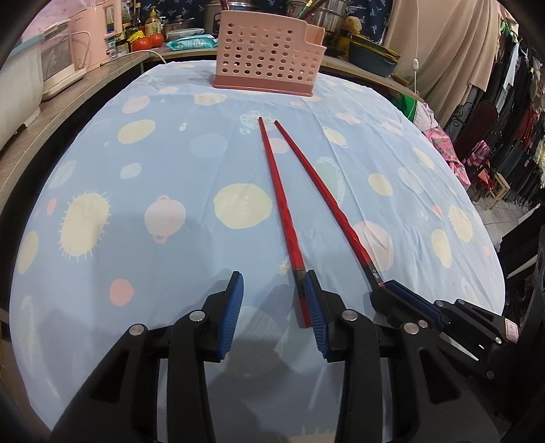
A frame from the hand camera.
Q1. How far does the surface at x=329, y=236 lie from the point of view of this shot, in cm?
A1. 16.0 centimeters

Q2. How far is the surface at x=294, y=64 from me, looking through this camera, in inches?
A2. 11.1 inches

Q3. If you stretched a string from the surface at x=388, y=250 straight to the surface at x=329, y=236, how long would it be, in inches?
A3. 2.3 inches

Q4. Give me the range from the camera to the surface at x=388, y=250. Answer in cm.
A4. 16.3 centimeters

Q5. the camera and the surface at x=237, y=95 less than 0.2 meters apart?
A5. no

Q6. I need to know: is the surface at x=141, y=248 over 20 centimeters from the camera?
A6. no

